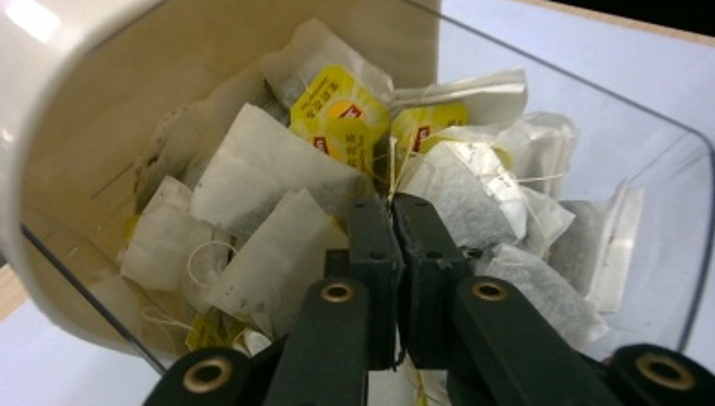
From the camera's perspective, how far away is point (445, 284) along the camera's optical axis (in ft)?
0.248

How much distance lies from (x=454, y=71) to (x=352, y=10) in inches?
8.83

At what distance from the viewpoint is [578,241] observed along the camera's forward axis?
0.103 meters

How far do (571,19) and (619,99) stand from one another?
107mm

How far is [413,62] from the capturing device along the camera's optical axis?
144 millimetres

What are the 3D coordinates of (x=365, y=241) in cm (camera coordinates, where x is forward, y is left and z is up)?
(8.3, -0.2, -0.8)

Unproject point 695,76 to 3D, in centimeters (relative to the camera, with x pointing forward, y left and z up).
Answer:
(30.4, -25.8, 9.6)

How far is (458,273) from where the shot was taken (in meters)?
0.075

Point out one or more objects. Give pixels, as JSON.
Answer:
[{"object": "tea-bag container", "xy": [75, 151]}]

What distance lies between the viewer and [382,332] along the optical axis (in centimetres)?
7.8

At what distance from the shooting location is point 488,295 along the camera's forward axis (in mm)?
70

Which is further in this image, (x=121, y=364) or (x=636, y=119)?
(x=636, y=119)

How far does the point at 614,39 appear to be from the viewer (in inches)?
13.35

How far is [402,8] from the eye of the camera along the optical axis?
13.5cm

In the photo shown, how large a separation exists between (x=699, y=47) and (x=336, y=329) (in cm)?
40.6

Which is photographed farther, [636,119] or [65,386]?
[636,119]

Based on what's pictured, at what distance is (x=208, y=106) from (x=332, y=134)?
1.95 inches

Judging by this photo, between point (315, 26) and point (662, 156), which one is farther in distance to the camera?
point (662, 156)
